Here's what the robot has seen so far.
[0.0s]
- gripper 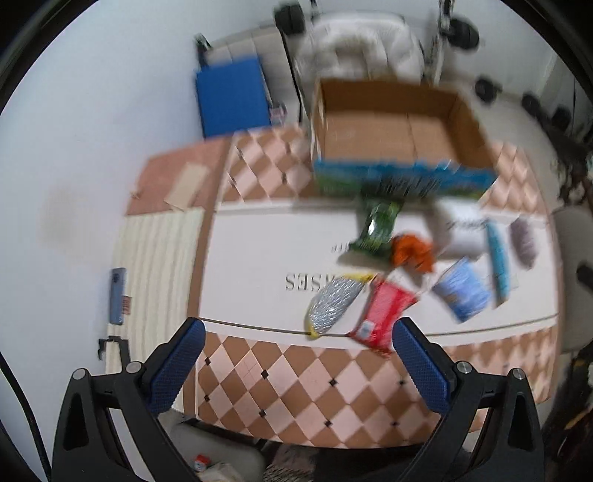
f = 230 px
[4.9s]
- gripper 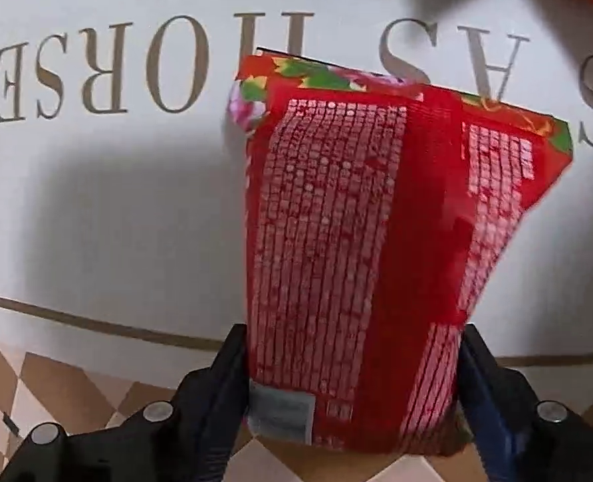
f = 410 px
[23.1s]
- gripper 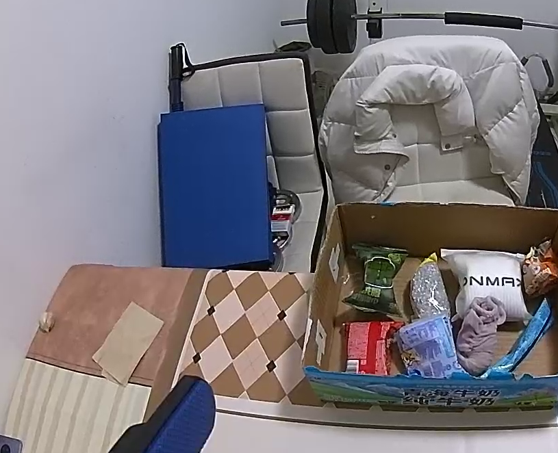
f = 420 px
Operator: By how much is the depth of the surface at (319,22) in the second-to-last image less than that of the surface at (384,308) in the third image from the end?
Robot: 20.9 centimetres
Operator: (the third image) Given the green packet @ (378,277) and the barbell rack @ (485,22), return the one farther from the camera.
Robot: the barbell rack
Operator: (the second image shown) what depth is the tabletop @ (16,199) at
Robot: about 13.5 centimetres
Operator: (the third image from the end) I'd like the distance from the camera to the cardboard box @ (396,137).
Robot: about 40.3 centimetres
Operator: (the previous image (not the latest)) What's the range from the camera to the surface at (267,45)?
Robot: about 10.7 centimetres
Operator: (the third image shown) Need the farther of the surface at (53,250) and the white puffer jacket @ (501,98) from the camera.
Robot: the white puffer jacket @ (501,98)
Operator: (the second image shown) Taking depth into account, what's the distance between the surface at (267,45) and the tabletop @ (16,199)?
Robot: about 11.5 centimetres
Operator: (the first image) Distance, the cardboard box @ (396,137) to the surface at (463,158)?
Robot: about 15.6 centimetres
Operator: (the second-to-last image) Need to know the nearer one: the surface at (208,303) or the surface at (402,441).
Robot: the surface at (402,441)
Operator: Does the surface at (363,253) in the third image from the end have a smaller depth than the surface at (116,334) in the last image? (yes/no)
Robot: yes
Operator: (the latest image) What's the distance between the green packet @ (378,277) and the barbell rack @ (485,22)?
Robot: about 146.0 centimetres
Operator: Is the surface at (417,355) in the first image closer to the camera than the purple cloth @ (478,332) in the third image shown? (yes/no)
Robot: yes
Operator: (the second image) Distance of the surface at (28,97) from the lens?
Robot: about 12.1 centimetres
